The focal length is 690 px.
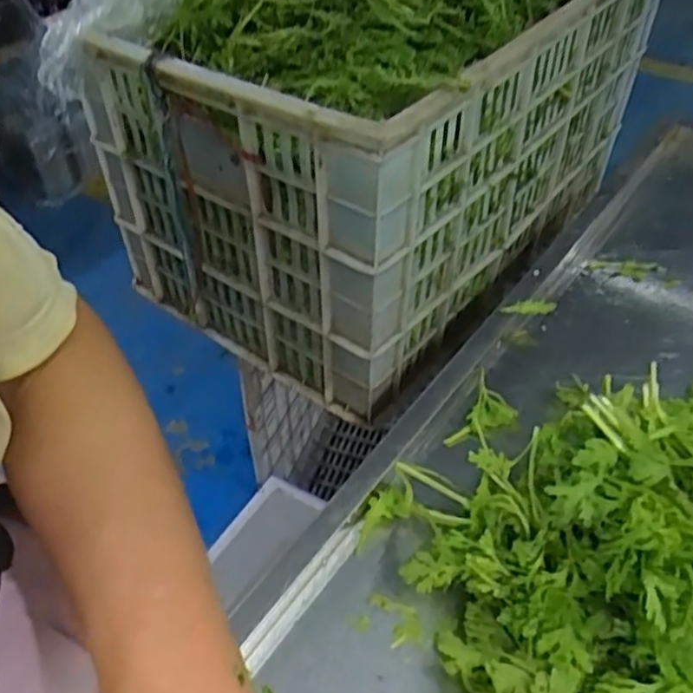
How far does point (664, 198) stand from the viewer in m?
0.74

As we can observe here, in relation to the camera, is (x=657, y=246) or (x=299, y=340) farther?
(x=299, y=340)

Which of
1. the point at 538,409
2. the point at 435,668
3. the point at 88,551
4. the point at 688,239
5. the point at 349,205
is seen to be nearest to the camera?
the point at 88,551

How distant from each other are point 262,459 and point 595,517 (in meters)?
0.96

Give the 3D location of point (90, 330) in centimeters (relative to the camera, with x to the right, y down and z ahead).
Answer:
(-12.1, -0.7, 31.7)

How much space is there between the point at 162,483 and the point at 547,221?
842 millimetres

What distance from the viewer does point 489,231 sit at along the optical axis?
2.678 ft

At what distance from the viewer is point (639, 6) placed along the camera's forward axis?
91.4 cm

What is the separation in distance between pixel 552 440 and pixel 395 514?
116mm

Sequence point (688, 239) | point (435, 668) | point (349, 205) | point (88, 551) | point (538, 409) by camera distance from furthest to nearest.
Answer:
1. point (688, 239)
2. point (349, 205)
3. point (538, 409)
4. point (435, 668)
5. point (88, 551)

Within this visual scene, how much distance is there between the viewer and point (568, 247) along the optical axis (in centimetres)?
69.3

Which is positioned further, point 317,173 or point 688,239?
point 688,239

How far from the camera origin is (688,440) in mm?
414

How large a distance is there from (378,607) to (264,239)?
0.42m

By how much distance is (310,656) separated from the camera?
1.384 ft

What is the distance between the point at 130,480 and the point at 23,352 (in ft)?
0.22

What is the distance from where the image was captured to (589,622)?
375 mm

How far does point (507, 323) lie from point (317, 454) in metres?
0.93

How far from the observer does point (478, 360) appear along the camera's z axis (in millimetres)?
579

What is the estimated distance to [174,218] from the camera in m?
0.82

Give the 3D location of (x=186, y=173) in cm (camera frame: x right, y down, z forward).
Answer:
(-17.6, -19.0, 74.7)

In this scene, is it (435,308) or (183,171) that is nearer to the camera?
(183,171)

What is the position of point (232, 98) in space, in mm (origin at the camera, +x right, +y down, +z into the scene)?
(-105, -227, 627)
